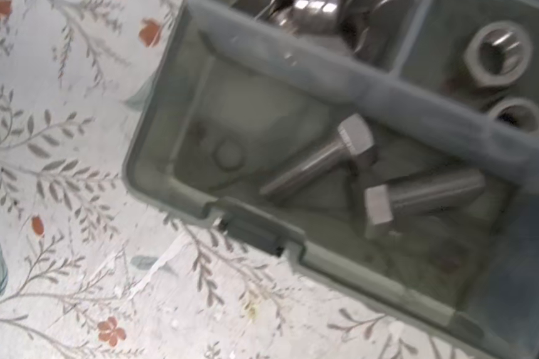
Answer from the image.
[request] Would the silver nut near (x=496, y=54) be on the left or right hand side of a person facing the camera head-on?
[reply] left
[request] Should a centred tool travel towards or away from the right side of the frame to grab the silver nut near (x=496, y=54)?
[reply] towards
